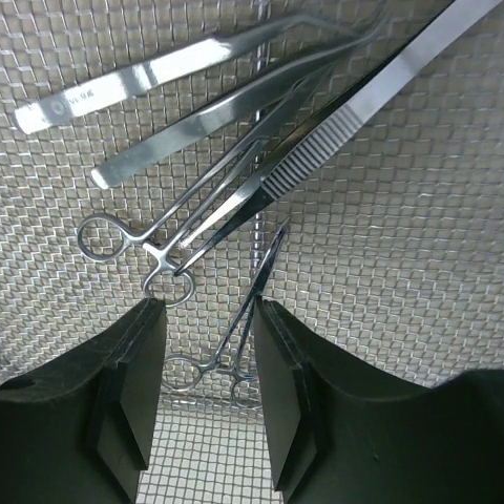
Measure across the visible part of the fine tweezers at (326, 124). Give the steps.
Real size: about 1.4 cm
Edges: (316, 114), (343, 143)
Size in pixels = sqrt((343 - 316)^2 + (143 - 114)^2) = 40 px
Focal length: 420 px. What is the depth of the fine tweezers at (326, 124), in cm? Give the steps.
Distance from the camera = focal length * real size / size in pixels = 420 * 1.4 / 40 = 14.7 cm
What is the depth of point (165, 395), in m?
0.242
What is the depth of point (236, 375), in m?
0.220
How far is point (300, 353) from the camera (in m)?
0.092
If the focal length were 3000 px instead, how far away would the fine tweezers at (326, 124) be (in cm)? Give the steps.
Distance from the camera = focal length * real size / size in pixels = 3000 * 1.4 / 40 = 105.0 cm
